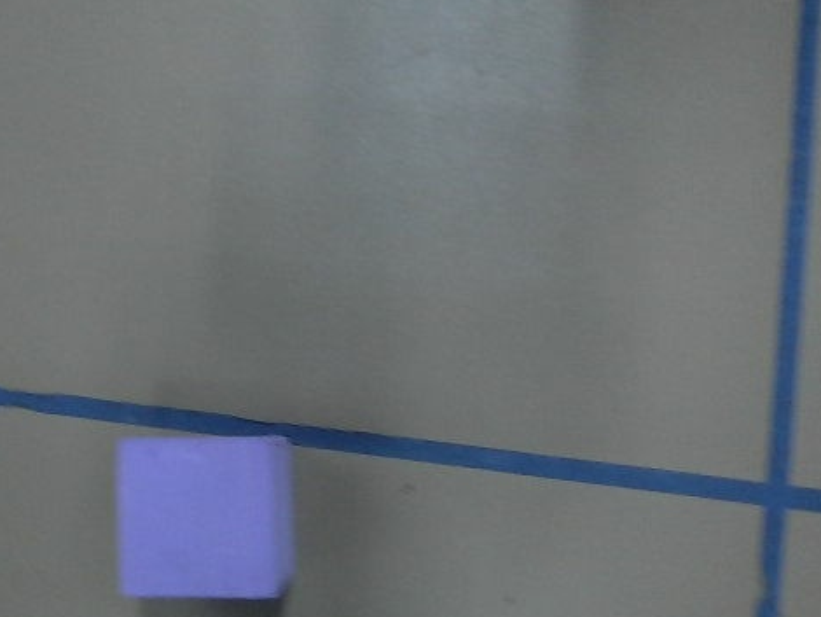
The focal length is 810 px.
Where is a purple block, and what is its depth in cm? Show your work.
Pixel: (203, 504)
Endpoints: (205, 437), (205, 596)
Apparent span = 596 − 437 = 159 px
Actual span ≈ 6.0 cm
Distance = focal length × actual span / apparent span = 810 × 6.0 / 159 = 30.6 cm
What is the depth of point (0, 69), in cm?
38.8
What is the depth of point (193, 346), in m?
0.373
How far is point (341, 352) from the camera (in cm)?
36.8
